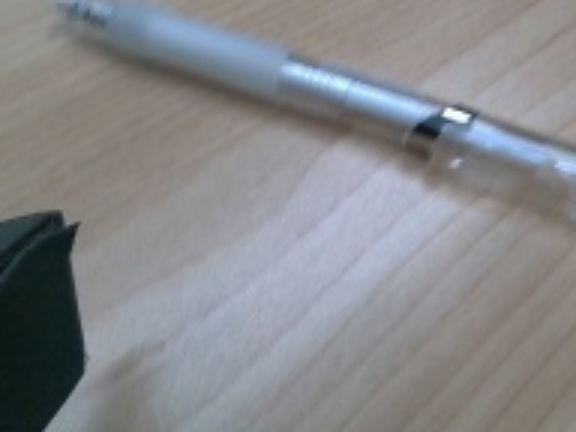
What's the range from the camera to the pen at x=376, y=112 (mm)? A rough figure will do. Number only.
140
Distance from the surface at x=250, y=154 to the pen at x=376, y=112 (mm)? A rough figure will do. Number only.
29
Of the surface at x=454, y=397 and the surface at x=250, y=154, is the latter farther from the camera?
yep
